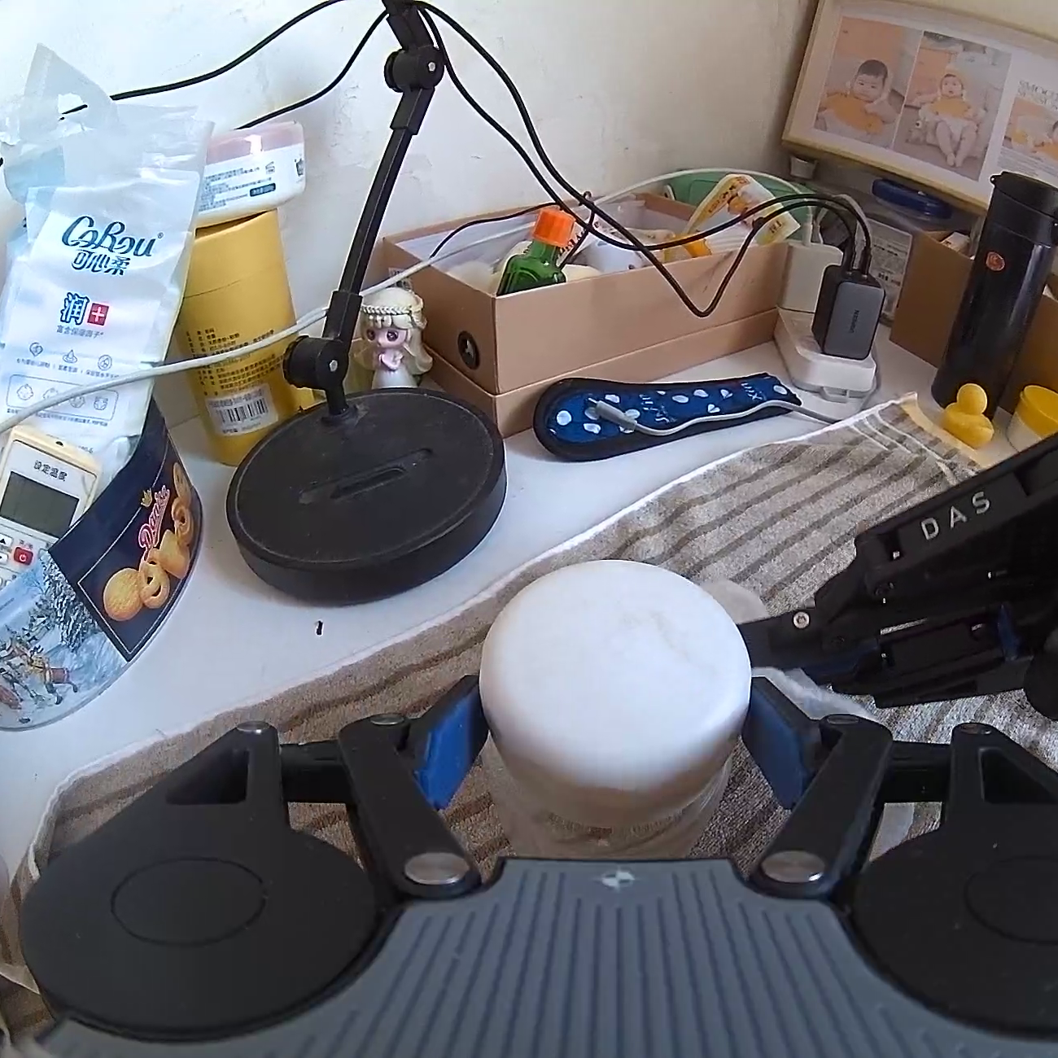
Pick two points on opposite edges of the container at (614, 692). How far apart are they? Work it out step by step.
Actual size ≈ 5.3 cm
Edges: (483, 709), (746, 709)
Apparent size = 746 − 483 = 263 px
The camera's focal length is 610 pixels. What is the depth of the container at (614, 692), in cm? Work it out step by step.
Depth = focal length × actual size / apparent size = 610 × 5.3 / 263 = 12.3 cm
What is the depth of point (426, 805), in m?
0.071
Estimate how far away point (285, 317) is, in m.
0.317
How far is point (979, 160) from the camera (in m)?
0.432
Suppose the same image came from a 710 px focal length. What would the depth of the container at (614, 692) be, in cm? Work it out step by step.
Depth = focal length × actual size / apparent size = 710 × 5.3 / 263 = 14.3 cm
